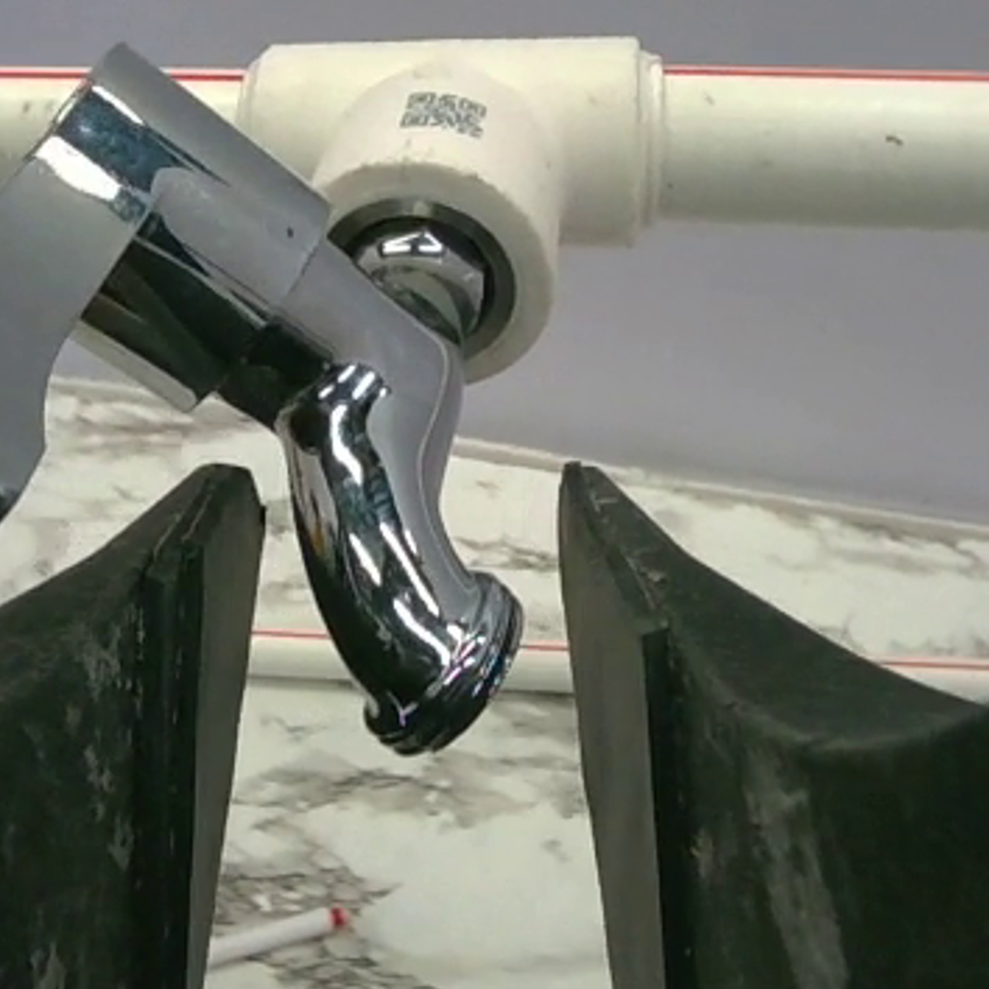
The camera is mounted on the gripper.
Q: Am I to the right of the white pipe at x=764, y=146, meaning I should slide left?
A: No.
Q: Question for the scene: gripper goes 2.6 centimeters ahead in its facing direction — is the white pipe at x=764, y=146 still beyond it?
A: Yes.
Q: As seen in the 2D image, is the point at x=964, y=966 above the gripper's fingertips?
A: No.
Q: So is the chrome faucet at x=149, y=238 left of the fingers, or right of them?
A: left
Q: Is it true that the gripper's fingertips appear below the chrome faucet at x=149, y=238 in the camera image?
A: Yes.
